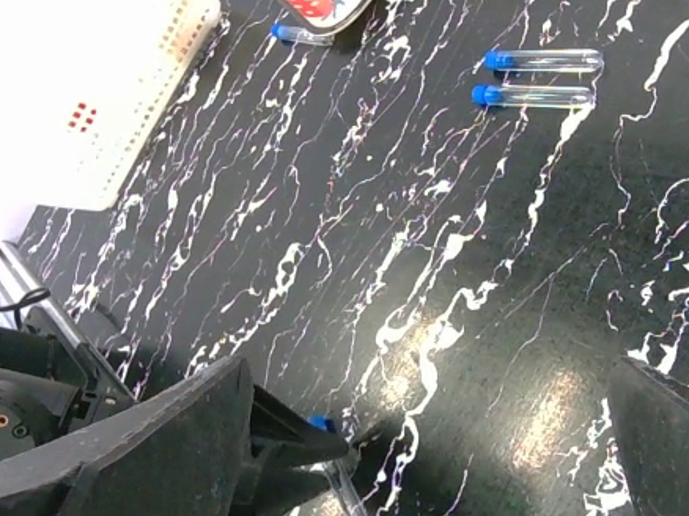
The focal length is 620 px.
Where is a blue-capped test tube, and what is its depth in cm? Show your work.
Position in the image: (560, 60)
Edge pixels: (485, 60), (603, 60)
Apparent size = 603 - 485 = 118 px
Real size ~ 8.2 cm
Depth = focal length * real size / apparent size = 620 * 8.2 / 118 = 43.1 cm
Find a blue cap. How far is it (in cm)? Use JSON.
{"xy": [497, 60], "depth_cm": 42.6}
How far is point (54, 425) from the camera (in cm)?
26.6
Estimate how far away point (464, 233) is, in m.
0.411
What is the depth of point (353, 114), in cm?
51.2
